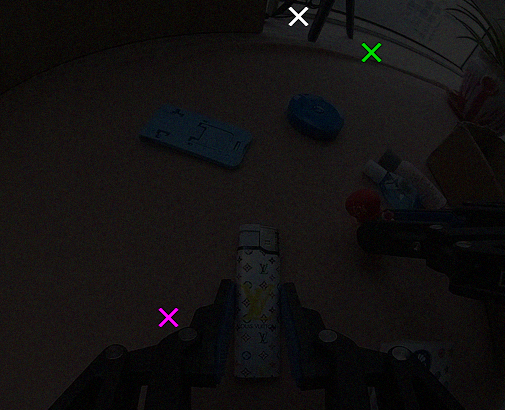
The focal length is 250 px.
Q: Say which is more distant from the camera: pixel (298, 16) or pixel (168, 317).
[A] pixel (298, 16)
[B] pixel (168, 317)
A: A
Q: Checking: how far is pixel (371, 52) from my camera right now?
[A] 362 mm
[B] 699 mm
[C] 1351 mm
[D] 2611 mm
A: A
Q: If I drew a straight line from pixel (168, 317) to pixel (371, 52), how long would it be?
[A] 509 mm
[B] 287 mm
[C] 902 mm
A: A
